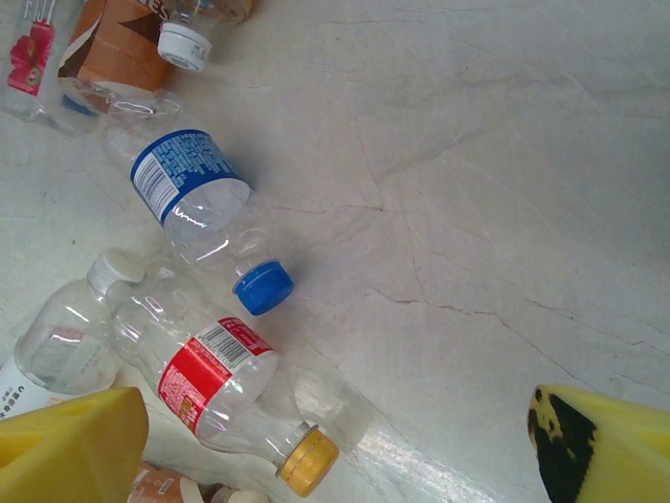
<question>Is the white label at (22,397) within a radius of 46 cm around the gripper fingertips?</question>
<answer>Yes</answer>
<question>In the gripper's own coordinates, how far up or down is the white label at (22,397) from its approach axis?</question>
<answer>Down by 12.1 cm</answer>
